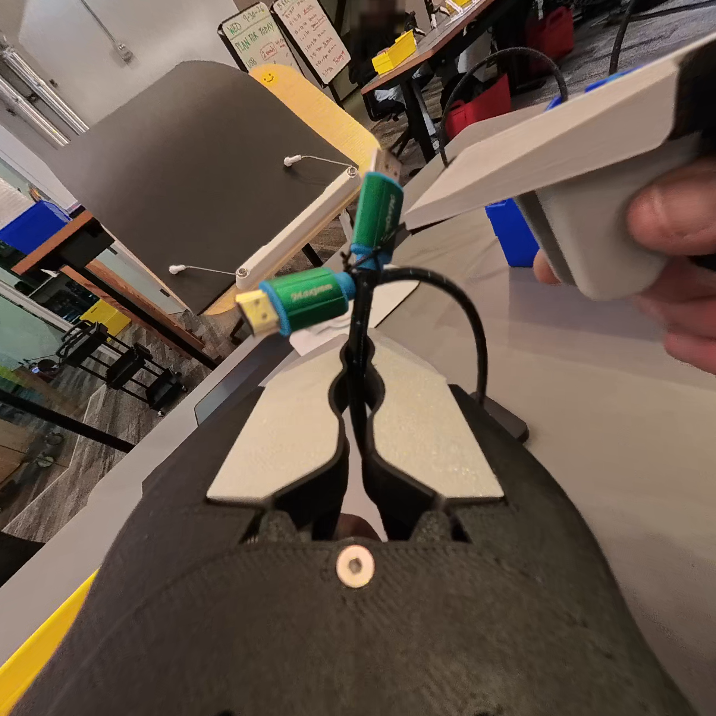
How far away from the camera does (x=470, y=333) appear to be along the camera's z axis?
35.7cm

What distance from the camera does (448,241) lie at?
0.497 m

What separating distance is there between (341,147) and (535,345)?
1.170 feet

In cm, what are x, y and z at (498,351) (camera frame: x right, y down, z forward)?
(15.0, -0.7, 32.2)

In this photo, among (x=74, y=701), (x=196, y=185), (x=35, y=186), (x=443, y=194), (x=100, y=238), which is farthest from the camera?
(x=35, y=186)

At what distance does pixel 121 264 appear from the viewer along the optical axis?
3.220 m

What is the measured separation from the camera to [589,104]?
69 mm

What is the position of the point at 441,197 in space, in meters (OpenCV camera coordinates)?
(0.025, -0.049, 0.091)

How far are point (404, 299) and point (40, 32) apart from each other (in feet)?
15.745

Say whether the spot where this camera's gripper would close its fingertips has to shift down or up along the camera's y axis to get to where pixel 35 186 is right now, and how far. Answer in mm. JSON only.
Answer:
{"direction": "up", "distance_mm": 1541}

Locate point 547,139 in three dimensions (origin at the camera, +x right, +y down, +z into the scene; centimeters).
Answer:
(4.7, -5.4, 7.4)

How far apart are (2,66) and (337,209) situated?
4.616m

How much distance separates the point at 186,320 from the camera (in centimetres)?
348.2

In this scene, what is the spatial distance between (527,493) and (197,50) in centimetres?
514.8

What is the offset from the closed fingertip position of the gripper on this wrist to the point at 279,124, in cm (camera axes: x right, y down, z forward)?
(-10.8, -30.9, 26.9)

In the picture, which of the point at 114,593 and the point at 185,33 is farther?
the point at 185,33

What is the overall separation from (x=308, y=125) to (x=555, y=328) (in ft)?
1.340

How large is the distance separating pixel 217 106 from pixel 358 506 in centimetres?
55.5

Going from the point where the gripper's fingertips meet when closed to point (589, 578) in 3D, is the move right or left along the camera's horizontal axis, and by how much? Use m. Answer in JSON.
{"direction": "right", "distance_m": 0.039}

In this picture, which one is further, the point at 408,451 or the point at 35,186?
the point at 35,186

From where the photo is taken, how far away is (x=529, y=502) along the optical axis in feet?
0.203

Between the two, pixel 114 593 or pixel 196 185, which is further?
pixel 196 185

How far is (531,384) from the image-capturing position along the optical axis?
282 millimetres

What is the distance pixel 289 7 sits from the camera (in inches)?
49.77

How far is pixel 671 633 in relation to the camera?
0.528ft

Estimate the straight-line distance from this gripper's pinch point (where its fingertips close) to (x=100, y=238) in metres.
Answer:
1.685

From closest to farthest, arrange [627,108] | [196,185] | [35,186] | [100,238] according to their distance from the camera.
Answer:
[627,108] → [196,185] → [100,238] → [35,186]
